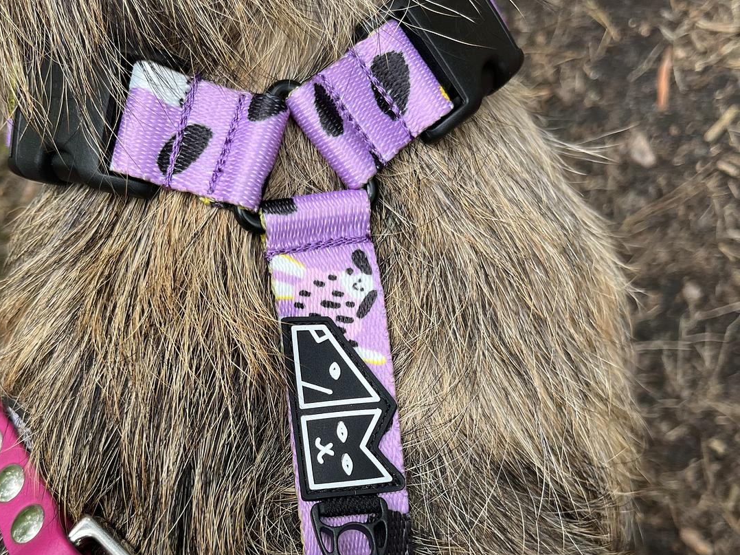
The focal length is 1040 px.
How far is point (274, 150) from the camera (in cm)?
24.1
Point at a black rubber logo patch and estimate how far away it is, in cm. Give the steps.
Position in the image: (336, 412)
Opposite edges: (308, 317), (359, 494)
Span in pixels = √((359 - 308)² + (494 - 317)²) = 184 px
Real span ≈ 4.1 cm
Distance from the camera = focal length × real span / span in pixels = 1040 × 4.1 / 184 = 23.2 cm
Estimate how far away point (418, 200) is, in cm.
25.0
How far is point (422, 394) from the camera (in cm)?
24.2
